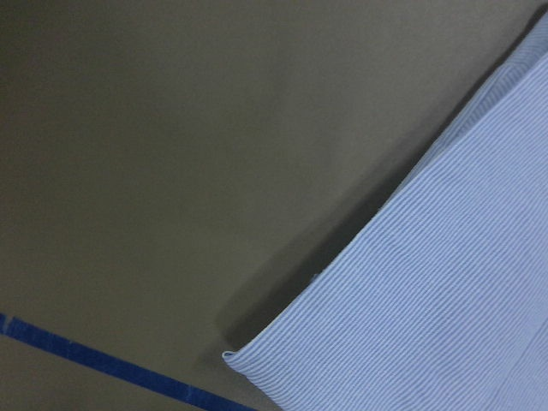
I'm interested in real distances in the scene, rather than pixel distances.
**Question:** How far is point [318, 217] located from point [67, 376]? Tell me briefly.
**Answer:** The estimated distance from point [67, 376] to point [318, 217] is 15.2 cm.

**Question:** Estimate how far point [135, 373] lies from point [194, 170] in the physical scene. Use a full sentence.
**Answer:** The real-world distance between point [194, 170] and point [135, 373] is approximately 10.9 cm.

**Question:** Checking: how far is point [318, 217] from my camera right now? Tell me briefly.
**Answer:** The image puts point [318, 217] at a depth of 21.5 cm.

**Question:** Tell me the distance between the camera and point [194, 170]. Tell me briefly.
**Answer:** The camera sees point [194, 170] at a depth of 20.2 cm.

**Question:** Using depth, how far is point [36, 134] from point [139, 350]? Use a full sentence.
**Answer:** The vector from point [36, 134] to point [139, 350] has a length of 11.9 cm.

